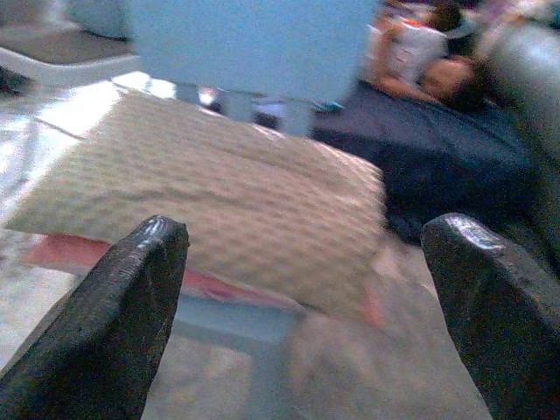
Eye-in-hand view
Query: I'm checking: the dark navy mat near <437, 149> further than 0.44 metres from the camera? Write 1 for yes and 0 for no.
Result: 1
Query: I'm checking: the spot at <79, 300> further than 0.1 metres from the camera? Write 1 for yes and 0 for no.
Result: 0
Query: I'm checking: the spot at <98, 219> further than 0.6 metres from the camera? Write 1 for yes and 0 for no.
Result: 0
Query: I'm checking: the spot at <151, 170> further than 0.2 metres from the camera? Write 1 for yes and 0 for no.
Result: 1
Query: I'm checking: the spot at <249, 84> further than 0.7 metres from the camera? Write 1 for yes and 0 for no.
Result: 0
